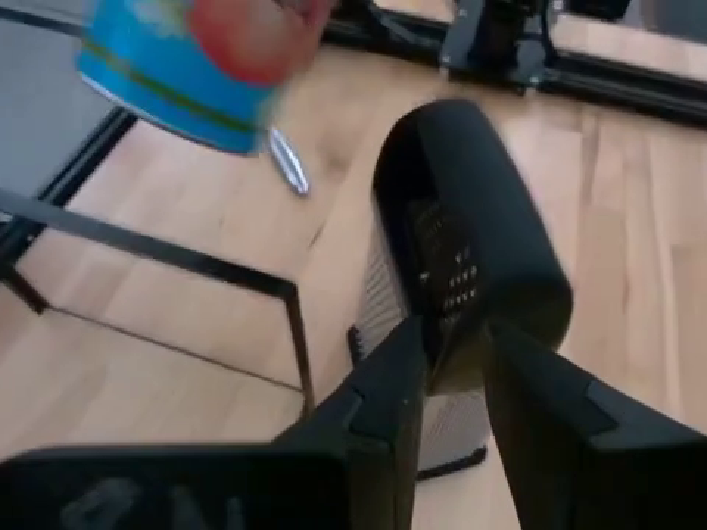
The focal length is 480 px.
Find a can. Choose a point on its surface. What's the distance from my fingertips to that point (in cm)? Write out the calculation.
Where the fingertips would meet: pixel (459, 345), depth ≈ 10.9 cm
Can: pixel (165, 64), depth ≈ 15.6 cm
Ahead = object depth - fingertip depth = 15.6 - 10.9 = 4.7 cm
Right of the fingertips ≈ -9.2 cm
Down from the fingertips ≈ -8.4 cm
Straight-line distance = √(ahead² + right² + down²) = √(4.7² + (-9.2)² + (-8.4)²) = 13.3 cm
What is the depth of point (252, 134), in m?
0.18
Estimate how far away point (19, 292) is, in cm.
30.8
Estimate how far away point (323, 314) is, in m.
0.40
